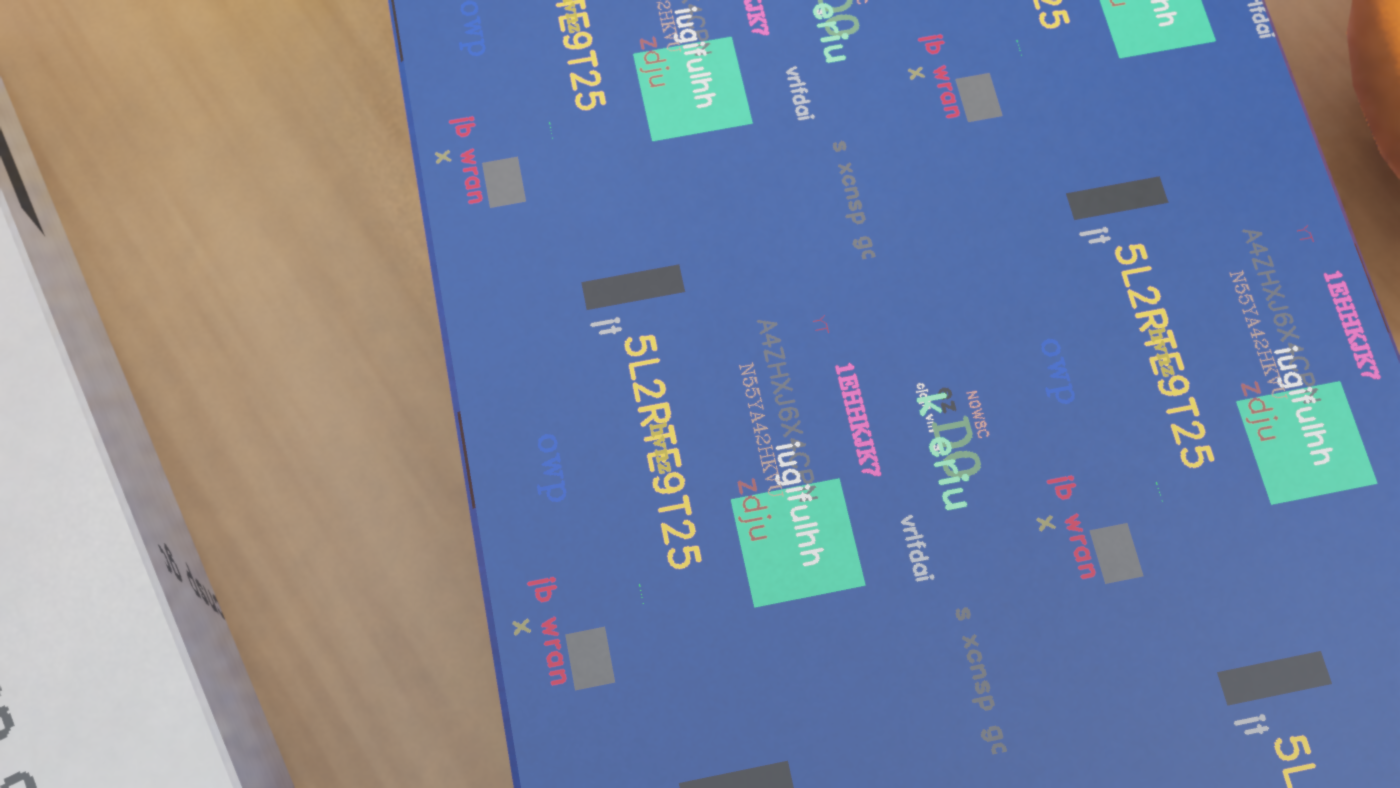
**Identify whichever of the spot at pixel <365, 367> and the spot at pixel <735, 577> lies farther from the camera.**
The spot at pixel <365, 367>.

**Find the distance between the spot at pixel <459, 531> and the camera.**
24.6 cm.

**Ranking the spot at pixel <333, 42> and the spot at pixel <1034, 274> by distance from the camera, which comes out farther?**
The spot at pixel <333, 42>.

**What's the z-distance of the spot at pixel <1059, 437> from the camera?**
18.2 cm.

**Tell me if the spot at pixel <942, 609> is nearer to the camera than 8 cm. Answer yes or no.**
No.

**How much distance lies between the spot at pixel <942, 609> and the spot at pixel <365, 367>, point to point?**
11.4 cm.

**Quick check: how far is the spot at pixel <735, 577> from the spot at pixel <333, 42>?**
14.2 cm.

